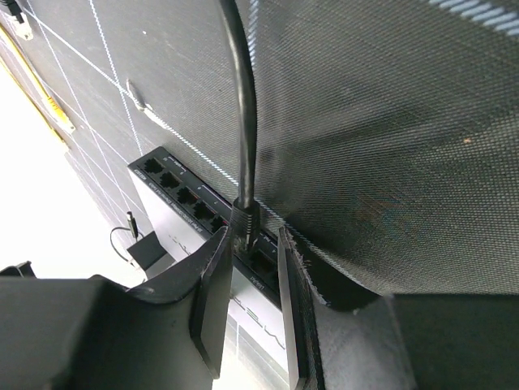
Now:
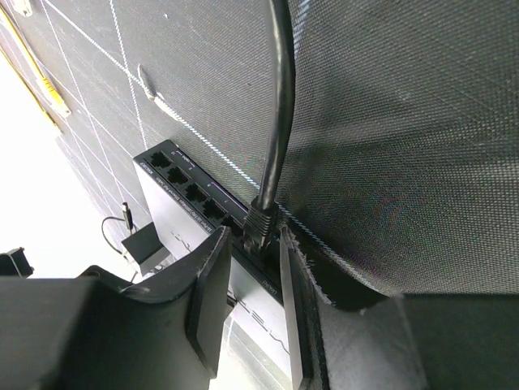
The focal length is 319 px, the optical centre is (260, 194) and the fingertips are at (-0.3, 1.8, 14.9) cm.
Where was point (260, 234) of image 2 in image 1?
[244, 232]
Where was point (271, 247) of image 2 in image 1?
[258, 245]
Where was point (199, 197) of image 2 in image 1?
[190, 199]
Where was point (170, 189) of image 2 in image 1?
[162, 193]
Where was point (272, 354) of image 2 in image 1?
[272, 353]
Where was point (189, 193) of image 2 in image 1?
[180, 197]
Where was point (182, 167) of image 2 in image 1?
[173, 172]
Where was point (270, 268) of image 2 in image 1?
[258, 265]
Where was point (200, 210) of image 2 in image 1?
[191, 212]
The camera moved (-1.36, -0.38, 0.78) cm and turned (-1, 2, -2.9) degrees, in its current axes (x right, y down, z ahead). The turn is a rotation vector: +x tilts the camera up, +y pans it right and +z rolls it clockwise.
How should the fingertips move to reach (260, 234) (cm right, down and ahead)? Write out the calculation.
In image 1: (244, 232)
Lens distortion: small
With the camera's turn undone = (244, 232) rotated by (1, -2, 2.9) degrees = (231, 225)
Parallax in x = 231 - 260 = -29 px
Pixels from centre = 231 - 260 = -29 px
Depth = (focal length · move right - pixels from centre · move ahead) / parallax = (319 · (-1.36) - (-29) · 0.78) / (-29) = (-433.84 - (-22.62)) / (-29) = -411.22 / (-29) = 14.2 cm
Right of the camera = (x - centre x) · depth / focal length = (260 - 260) · 14.2 / 319 = 0.0 cm
Down from the camera = (y - centre y) · depth / focal length = (234 - 194) · 14.2 / 319 = 1.8 cm
From the fingertips = (right, down, depth) - fingertips = (0.0, 1.8, 14.2) - (-0.3, 1.8, 14.9) = (0.3, 0.0, -0.7) cm
Would closing now pinch that exact spot? yes
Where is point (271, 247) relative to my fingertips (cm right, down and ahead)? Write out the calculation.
In image 1: (258, 245)
Lens distortion: small
With the camera's turn undone = (258, 245) rotated by (1, -2, 2.9) degrees = (244, 239)
Parallax in x = 244 - 271 = -27 px
Pixels from centre = 244 - 260 = -16 px
Depth = (focal length · move right - pixels from centre · move ahead) / parallax = (319 · (-1.36) - (-16) · 0.78) / (-27) = (-433.84 - (-12.48)) / (-27) = -421.36 / (-27) = 15.6 cm
Right of the camera = (x - centre x) · depth / focal length = (271 - 260) · 15.6 / 319 = 0.5 cm
Down from the camera = (y - centre y) · depth / focal length = (247 - 194) · 15.6 / 319 = 2.6 cm
From the fingertips = (right, down, depth) - fingertips = (0.5, 2.6, 15.6) - (-0.3, 1.8, 14.9) = (0.8, 0.8, 0.7) cm
Would closing now pinch that exact spot? maybe
